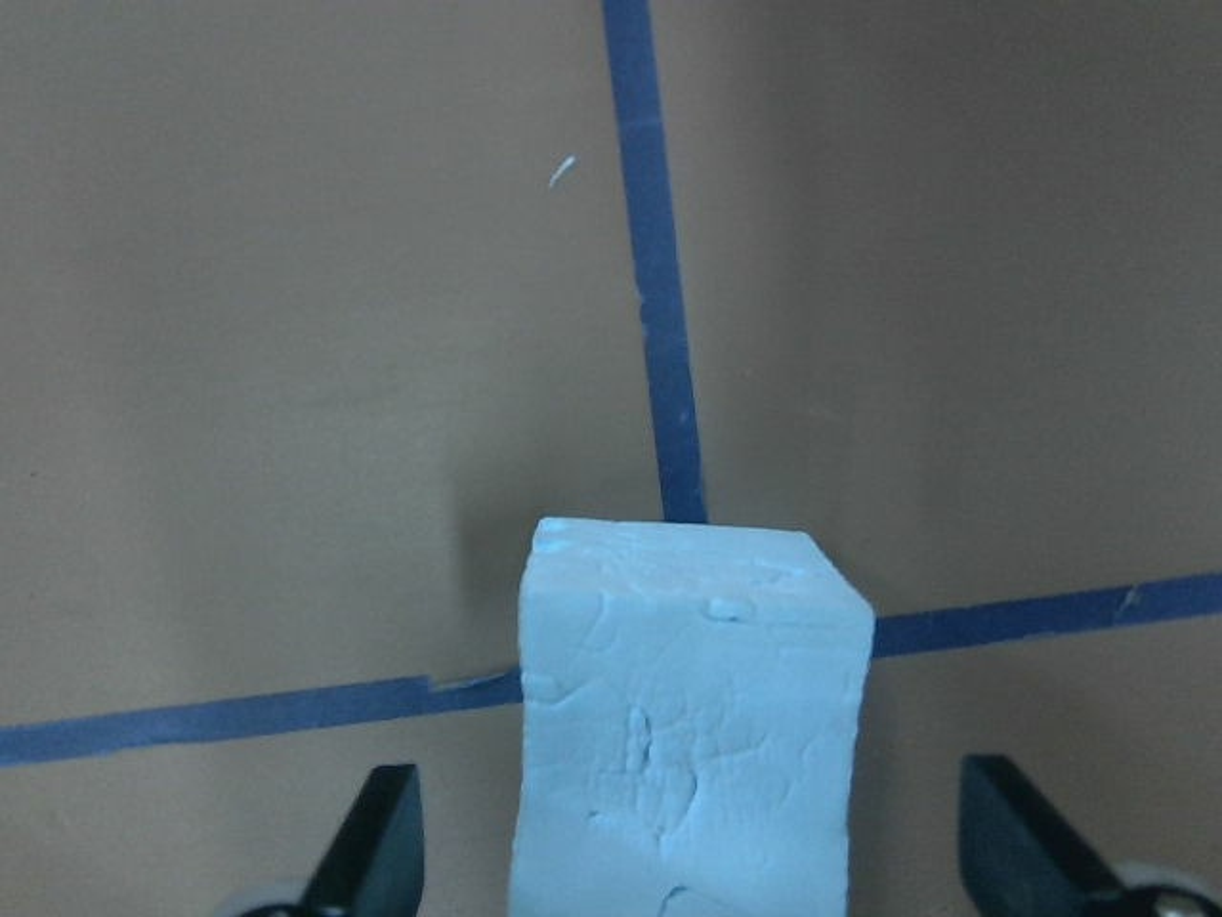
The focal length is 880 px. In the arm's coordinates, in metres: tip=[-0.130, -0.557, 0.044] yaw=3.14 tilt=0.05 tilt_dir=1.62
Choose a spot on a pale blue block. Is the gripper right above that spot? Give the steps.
Pale blue block: pixel (697, 654)
Spot straight below the gripper: (681, 761)
Error right in the picture ≈ 0.003 m
Error up in the picture ≈ 0.020 m
Picture right, in the arm's axes = (cos(yaw), sin(yaw)) = (cos(3.14), sin(3.14)) = (-1.000, 0.002)
Picture up, in the arm's axes = (-sin(yaw), cos(yaw)) = (-0.002, -1.000)
Move = error right · picture right + error up · picture up = 0.003 · (-1.000, 0.002) + 0.020 · (-0.002, -1.000) = (-0.003, -0.020) m
Goal = tip + move = (-0.130, -0.557) + (-0.003, -0.020) = (-0.133, -0.577) m
Distance to move = √((-0.003)² + (-0.020)²) = 0.02022 m
Lined up (within 0.02 m)? 0.02022 ≥ 0.02, so no
